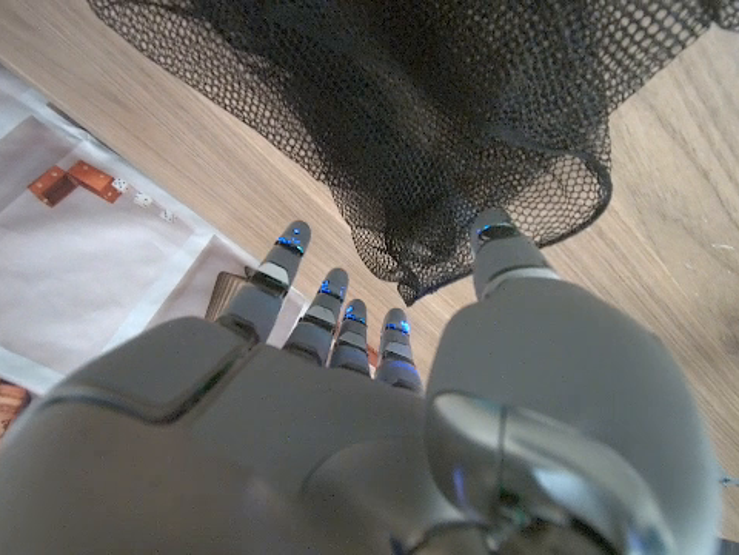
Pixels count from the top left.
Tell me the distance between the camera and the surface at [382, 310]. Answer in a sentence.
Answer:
The surface at [382, 310] lies at roughly 38.9 centimeters from the camera.
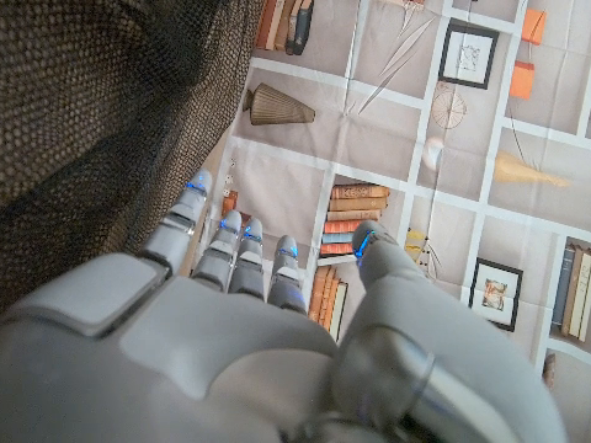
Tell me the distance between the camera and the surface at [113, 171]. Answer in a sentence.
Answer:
The surface at [113, 171] lies at roughly 17.2 centimeters from the camera.
